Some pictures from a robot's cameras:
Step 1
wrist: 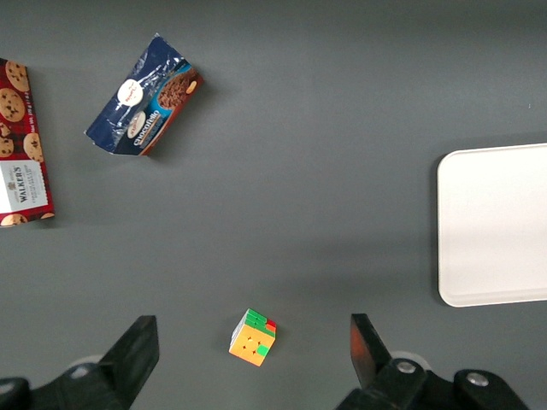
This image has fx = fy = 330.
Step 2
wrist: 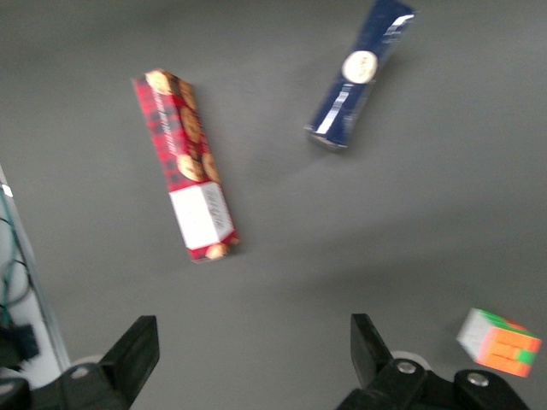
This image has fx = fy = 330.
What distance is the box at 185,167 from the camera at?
About 411 millimeters

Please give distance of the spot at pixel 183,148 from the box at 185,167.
About 24 millimeters

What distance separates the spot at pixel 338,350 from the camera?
About 505 millimeters

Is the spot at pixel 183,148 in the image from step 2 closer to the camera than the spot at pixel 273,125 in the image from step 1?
Yes

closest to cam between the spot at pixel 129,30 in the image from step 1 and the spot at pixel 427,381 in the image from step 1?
The spot at pixel 427,381 in the image from step 1

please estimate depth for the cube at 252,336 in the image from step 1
About 523 millimeters

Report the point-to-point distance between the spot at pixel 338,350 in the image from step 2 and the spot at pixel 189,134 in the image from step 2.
About 383 millimeters

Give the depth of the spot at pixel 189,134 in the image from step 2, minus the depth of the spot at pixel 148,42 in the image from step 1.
-83 millimeters

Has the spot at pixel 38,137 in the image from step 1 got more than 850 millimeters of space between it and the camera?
No

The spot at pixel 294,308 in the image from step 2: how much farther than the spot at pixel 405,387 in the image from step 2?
About 409 millimeters

